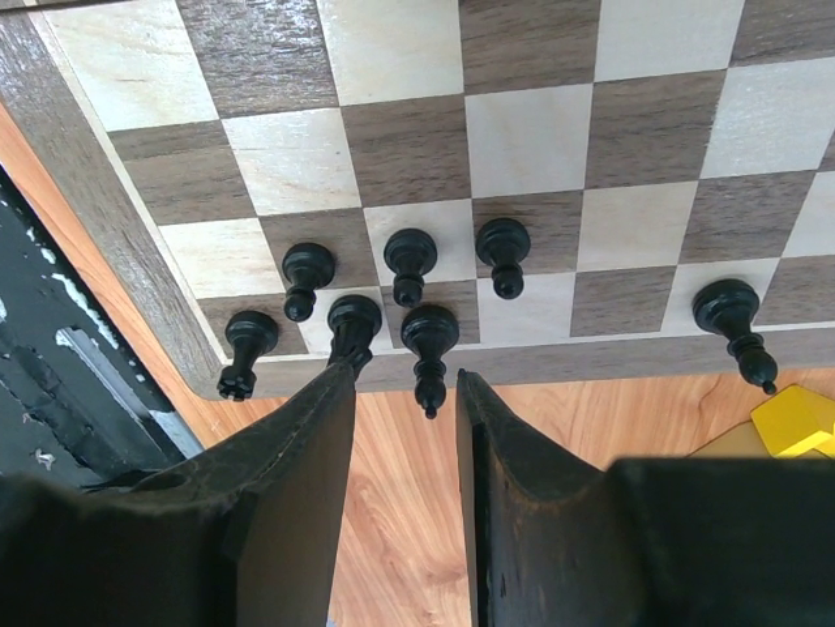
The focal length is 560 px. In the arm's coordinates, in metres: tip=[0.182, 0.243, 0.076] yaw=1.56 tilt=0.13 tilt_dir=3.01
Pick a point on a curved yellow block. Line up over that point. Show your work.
Curved yellow block: pixel (801, 421)
Spot straight below the gripper: (404, 283)
Offset right in the image: about 0.167 m
Offset up in the image: about -0.086 m
Image right, in the arm's axes = (cos(yaw), sin(yaw)) = (cos(1.56), sin(1.56)) = (0.011, 1.000)
Image up, in the arm's axes = (-sin(yaw), cos(yaw)) = (-1.000, 0.011)
Move = offset right * image right + offset up * image up = 0.167 * (0.011, 1.000) + (-0.086) * (-1.000, 0.011) = (0.088, 0.166) m
Goal = tip + move = (0.182, 0.243) + (0.088, 0.166) = (0.270, 0.409) m
Distance to move = sqrt(0.088^2 + 0.166^2) = 0.188 m
Lined up before moving (within 0.02 m)? 0.188 >= 0.02, so no
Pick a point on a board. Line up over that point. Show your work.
Board: pixel (724, 137)
Spot straight below the gripper: (404, 283)
Offset right in the image: about 0.083 m
Offset up in the image: about 0.049 m
Image right, in the arm's axes = (cos(yaw), sin(yaw)) = (cos(1.56), sin(1.56)) = (0.011, 1.000)
Image up, in the arm's axes = (-sin(yaw), cos(yaw)) = (-1.000, 0.011)
Move = offset right * image right + offset up * image up = 0.083 * (0.011, 1.000) + 0.049 * (-1.000, 0.011) = (-0.048, 0.084) m
Goal = tip + move = (0.182, 0.243) + (-0.048, 0.084) = (0.134, 0.327) m
Distance to move = sqrt((-0.048)^2 + 0.084^2) = 0.097 m
Lined up before moving (within 0.02 m)? 0.097 >= 0.02, so no
